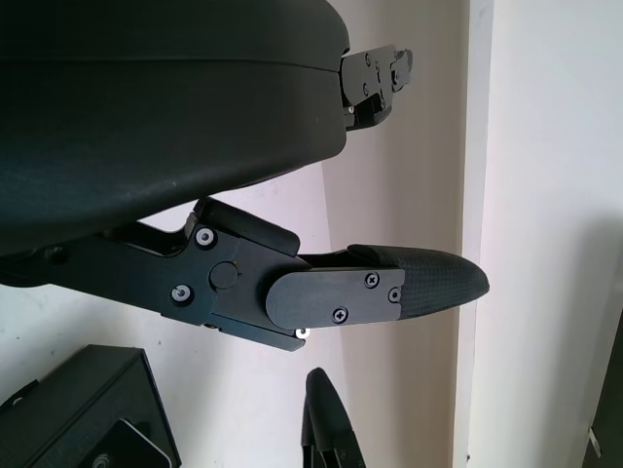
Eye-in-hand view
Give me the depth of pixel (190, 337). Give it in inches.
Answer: ~9.8 in
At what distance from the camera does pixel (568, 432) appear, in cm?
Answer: ~63.6 cm
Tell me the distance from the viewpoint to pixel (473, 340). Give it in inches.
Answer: ~21.9 in
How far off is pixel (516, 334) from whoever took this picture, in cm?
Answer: ~57.2 cm
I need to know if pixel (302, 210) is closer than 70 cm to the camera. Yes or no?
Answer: yes
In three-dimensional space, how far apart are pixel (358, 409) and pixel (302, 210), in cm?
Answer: ~44.4 cm
